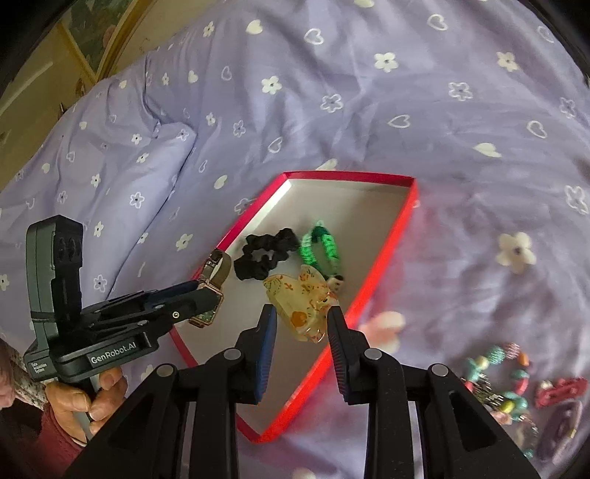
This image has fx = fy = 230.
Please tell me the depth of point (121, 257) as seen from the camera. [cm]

About 46.8 cm.

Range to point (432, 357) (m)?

Maybe 0.131 m.

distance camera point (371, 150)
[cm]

Estimated at 29.9 cm.

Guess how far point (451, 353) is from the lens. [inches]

Roughly 4.9 in from the viewpoint.

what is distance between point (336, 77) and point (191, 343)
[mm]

It's about 491 mm.

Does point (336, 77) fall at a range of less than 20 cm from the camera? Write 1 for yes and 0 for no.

0

